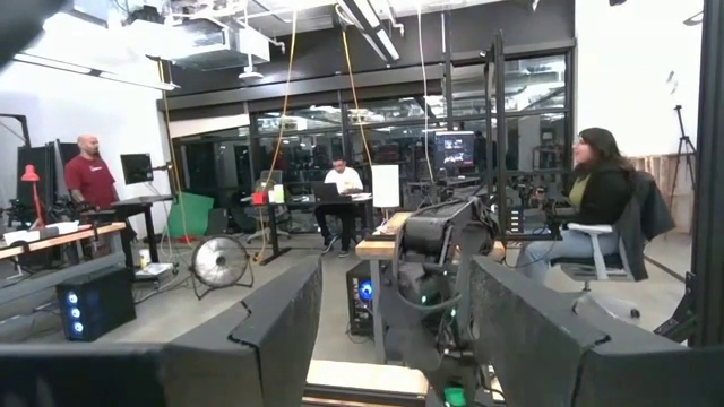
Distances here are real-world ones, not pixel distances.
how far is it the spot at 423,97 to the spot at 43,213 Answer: around 4.27 meters
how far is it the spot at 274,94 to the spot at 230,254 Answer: around 2.60 meters
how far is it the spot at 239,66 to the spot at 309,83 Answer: around 0.98 meters
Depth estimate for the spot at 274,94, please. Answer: around 5.23 meters
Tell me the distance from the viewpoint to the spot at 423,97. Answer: around 4.91 meters
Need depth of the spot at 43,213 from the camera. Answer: around 3.13 meters
